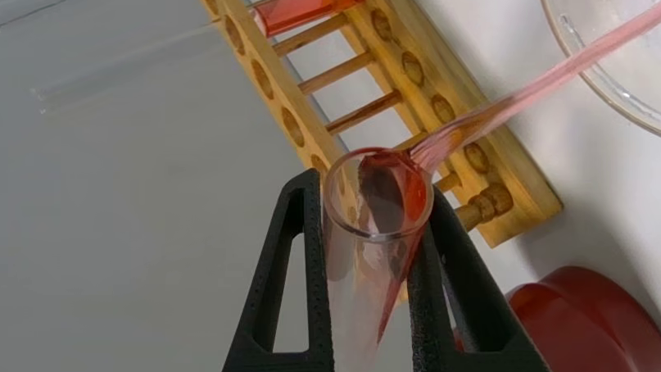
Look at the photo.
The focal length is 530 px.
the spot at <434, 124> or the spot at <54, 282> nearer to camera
spot at <434, 124>

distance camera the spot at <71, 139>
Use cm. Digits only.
45.5

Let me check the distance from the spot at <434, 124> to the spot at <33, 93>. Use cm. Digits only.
36.6

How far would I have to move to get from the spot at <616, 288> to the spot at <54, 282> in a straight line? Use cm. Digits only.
39.7

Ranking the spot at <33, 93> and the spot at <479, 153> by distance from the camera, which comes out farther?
spot at <33, 93>

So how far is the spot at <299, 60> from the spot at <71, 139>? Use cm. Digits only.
21.1

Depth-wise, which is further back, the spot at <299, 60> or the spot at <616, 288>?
spot at <299, 60>

